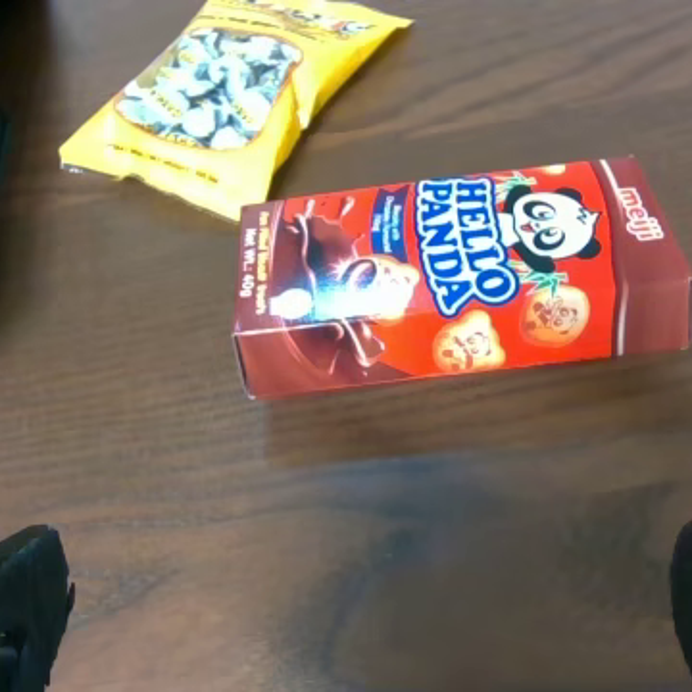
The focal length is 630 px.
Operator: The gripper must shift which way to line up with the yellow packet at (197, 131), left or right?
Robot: Easy: left.
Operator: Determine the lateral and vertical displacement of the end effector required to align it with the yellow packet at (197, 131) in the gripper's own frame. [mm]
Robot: It's 74 mm left and 42 mm up.
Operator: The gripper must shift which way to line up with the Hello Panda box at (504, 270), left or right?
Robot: Easy: right.
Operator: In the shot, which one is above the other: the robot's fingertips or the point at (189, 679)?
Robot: In the shot, the robot's fingertips are above the point at (189, 679).
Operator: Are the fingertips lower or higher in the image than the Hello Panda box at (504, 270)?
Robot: In the image, the fingertips appear lower than the Hello Panda box at (504, 270).
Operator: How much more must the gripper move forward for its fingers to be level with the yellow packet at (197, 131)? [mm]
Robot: 221 mm more.
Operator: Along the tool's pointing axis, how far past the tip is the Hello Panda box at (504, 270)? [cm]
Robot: 11.2 cm.
